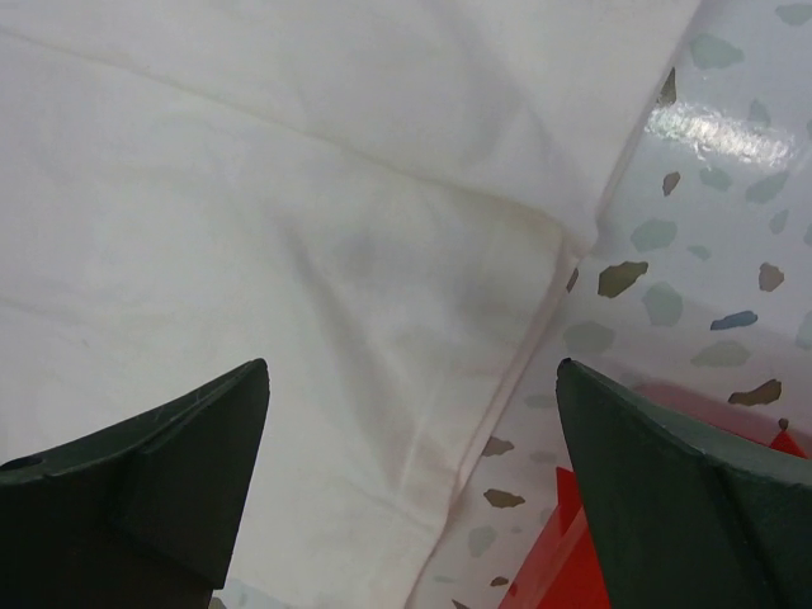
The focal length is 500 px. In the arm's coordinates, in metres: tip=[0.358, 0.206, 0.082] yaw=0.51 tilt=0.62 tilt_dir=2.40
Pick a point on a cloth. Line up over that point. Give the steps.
Cloth: pixel (348, 193)
Where the gripper would land: (449, 309)
Error right in the image ≈ -0.042 m
Error up in the image ≈ 0.048 m
Image right, in the arm's axes = (cos(yaw), sin(yaw)) = (cos(0.51), sin(0.51)) = (0.873, 0.488)
Image up, in the arm's axes = (-sin(yaw), cos(yaw)) = (-0.488, 0.873)
Move = error right × image right + error up × image up = -0.042 × (0.873, 0.488) + 0.048 × (-0.488, 0.873) = (-0.060, 0.021) m
Target = tip + move = (0.358, 0.206) + (-0.060, 0.021) = (0.298, 0.227) m
Length of the move = √((-0.060)² + 0.021²) = 0.064 m
Lined up to begin with (within 0.02 m)? 0.064 ≥ 0.02, so no
